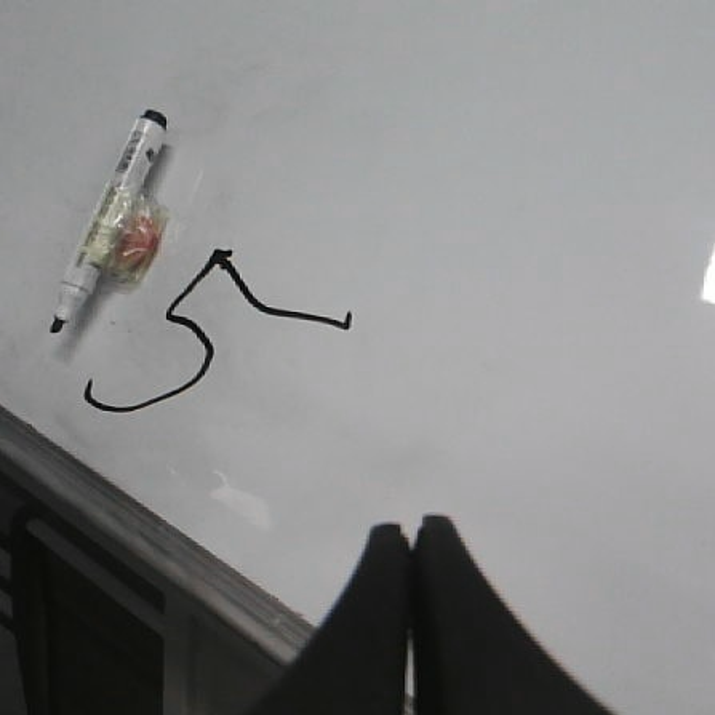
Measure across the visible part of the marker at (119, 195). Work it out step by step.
Physical span ~ 13.2 cm
Endpoints: (56, 332), (159, 112)
Apparent span = sqrt((159 - 56)**2 + (332 - 112)**2) = 243 px
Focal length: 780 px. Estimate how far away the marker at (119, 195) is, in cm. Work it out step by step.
Distance from the camera = focal length * physical span / apparent span = 780 * 13.2 / 243 = 42.4 cm
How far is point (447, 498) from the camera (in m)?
0.324
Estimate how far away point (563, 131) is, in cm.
36.4
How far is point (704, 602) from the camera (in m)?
0.282
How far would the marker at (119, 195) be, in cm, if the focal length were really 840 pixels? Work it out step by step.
Distance from the camera = focal length * physical span / apparent span = 840 * 13.2 / 243 = 45.6 cm
